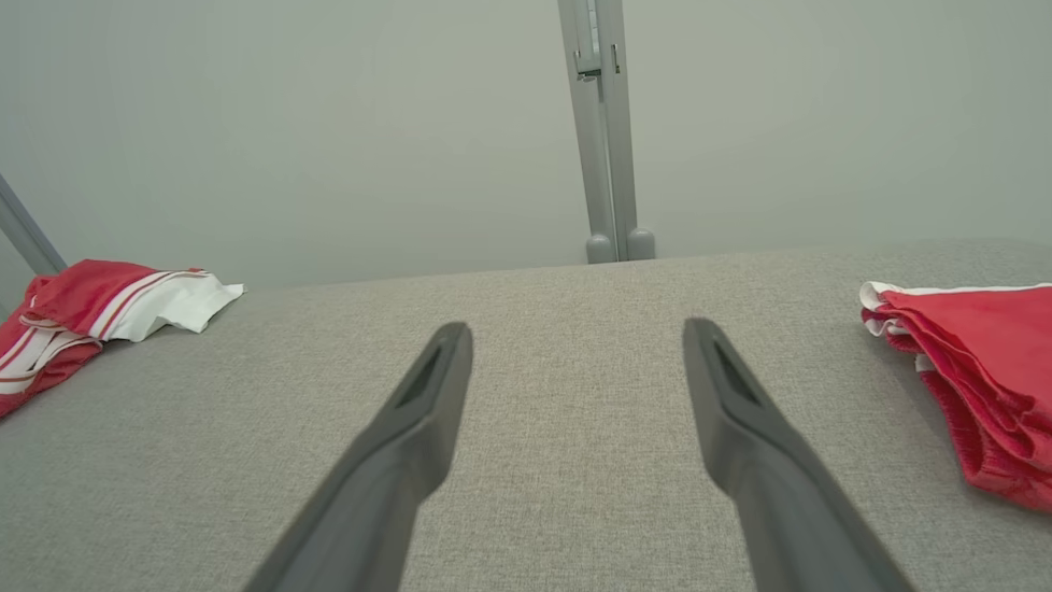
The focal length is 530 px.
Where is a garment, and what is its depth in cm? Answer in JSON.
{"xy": [69, 328], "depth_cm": 44.4}
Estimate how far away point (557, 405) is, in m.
0.324
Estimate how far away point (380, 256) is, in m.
0.811
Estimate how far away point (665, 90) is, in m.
0.654
